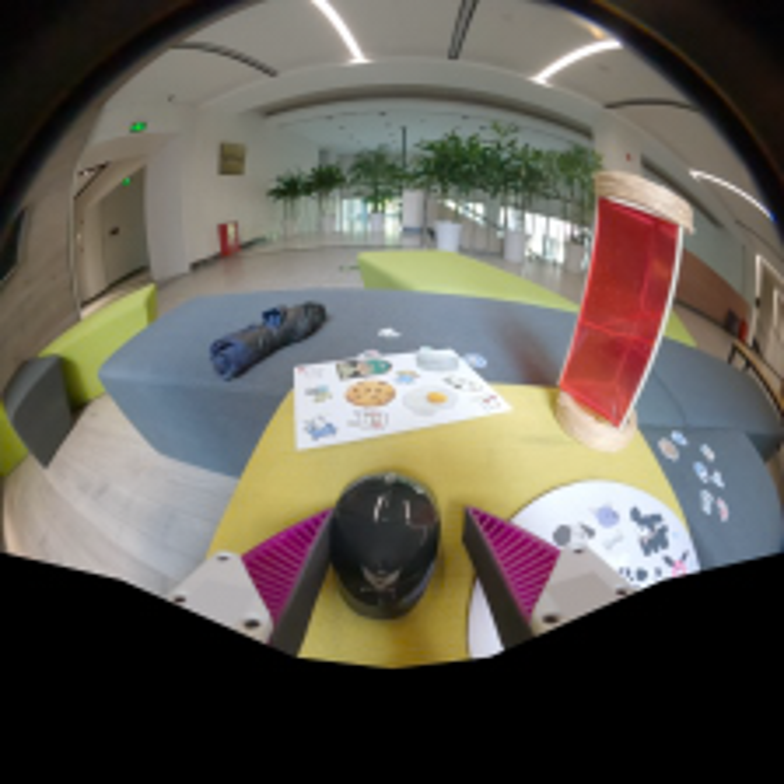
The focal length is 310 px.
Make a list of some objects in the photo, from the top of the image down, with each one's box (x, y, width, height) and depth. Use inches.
1. green potted plant: [476, 122, 42, 126]; 113.4 in
2. green potted plant: [416, 130, 67, 122]; 108.0 in
3. green potted plant: [556, 144, 46, 129]; 99.3 in
4. green potted plant: [504, 144, 28, 118]; 105.2 in
5. green potted plant: [346, 147, 56, 84]; 180.6 in
6. green potted plant: [304, 164, 42, 67]; 183.6 in
7. red translucent lamp: [556, 172, 137, 280]; 8.0 in
8. green potted plant: [266, 172, 42, 66]; 185.7 in
9. red fire extinguisher box: [217, 220, 21, 36]; 152.8 in
10. green bench: [357, 252, 339, 94]; 40.7 in
11. dark blue folded umbrella: [210, 301, 116, 81]; 16.5 in
12. white sticker sheet: [294, 346, 217, 106]; 12.4 in

